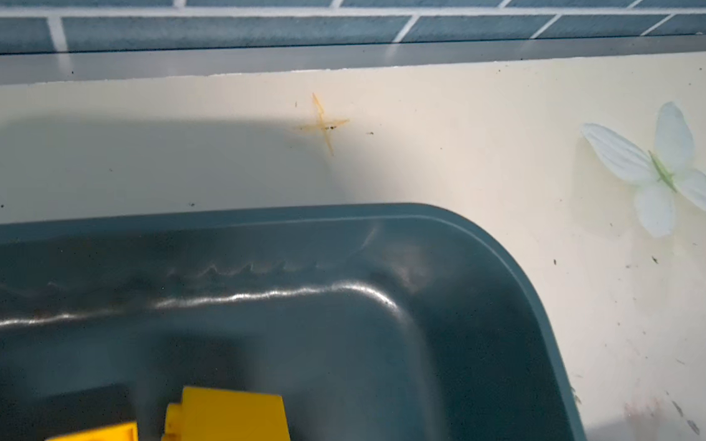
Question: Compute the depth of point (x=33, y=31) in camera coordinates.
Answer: Approx. 0.185 metres.

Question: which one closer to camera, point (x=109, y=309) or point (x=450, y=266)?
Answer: Point (x=109, y=309).

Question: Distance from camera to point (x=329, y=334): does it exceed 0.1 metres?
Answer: Yep.

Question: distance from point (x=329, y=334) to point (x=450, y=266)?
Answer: Approx. 0.060 metres.

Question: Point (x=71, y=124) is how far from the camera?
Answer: Approx. 0.176 metres.

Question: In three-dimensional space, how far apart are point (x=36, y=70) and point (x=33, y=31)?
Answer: Approx. 0.022 metres.

